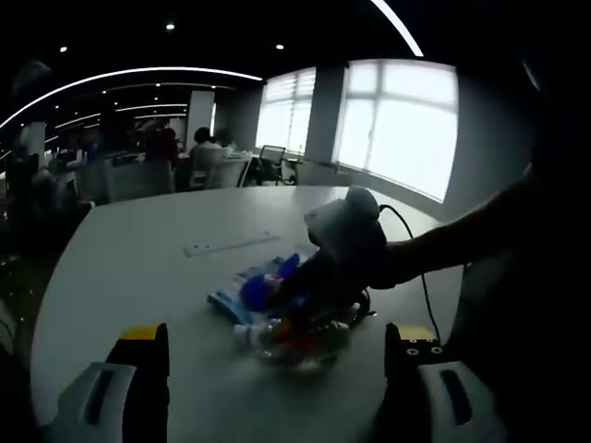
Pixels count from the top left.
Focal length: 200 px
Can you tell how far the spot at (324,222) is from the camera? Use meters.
0.203 m
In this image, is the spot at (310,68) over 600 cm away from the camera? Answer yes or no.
no
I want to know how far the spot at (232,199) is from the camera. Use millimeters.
838 mm
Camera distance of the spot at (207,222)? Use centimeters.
62.2 cm
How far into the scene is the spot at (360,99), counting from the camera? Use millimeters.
2205 mm
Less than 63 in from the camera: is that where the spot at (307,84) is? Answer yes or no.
no
